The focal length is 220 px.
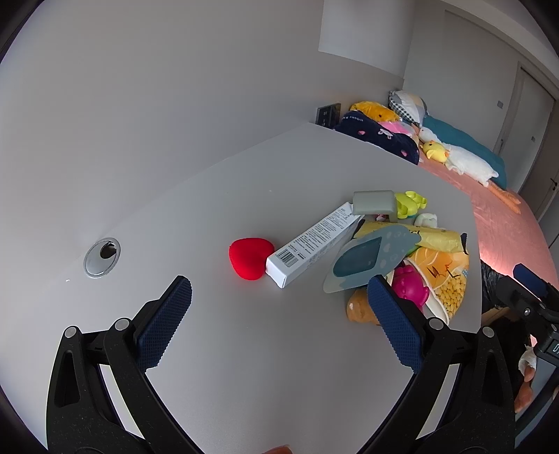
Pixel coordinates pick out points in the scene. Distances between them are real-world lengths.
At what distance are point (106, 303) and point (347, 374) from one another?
25.6cm

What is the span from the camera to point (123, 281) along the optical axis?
190 millimetres

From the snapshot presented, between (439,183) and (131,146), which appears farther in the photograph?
(439,183)

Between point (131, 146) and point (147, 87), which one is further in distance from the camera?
point (131, 146)

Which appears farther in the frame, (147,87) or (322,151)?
(322,151)

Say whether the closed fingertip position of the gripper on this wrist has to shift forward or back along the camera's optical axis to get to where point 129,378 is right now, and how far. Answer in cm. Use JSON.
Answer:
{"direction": "back", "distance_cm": 9.3}

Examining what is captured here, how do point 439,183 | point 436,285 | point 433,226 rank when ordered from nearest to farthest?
point 436,285
point 433,226
point 439,183

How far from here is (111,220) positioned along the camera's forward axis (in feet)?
0.773

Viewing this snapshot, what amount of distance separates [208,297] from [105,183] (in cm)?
19.9

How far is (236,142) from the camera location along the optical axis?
0.387 meters

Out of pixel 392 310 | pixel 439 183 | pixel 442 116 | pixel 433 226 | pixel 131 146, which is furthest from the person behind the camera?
pixel 442 116

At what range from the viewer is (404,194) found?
11.79 inches

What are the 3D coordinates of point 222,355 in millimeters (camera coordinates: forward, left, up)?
(157, 52, -115)

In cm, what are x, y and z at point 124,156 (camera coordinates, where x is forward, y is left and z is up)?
(21.5, 20.3, 8.6)

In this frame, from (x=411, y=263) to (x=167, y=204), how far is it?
326 millimetres

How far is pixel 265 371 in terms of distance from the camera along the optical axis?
0.495 ft

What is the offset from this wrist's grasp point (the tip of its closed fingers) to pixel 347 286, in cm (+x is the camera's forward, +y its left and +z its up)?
(5.2, -5.9, -2.2)

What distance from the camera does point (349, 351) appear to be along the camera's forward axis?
0.547 ft

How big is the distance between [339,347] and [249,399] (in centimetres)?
9.3

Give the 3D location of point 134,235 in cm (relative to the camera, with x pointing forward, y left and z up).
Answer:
(23.7, 19.5, -1.7)

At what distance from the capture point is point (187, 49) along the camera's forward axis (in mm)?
197

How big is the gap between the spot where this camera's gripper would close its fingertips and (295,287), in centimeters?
9.0

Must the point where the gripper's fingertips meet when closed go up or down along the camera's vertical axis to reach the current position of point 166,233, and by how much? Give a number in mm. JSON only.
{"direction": "up", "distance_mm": 22}

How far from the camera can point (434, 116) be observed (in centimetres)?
205.9

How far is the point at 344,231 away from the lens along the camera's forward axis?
24.6 centimetres

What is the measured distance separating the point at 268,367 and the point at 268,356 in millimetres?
11

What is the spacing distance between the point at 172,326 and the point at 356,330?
0.168 meters
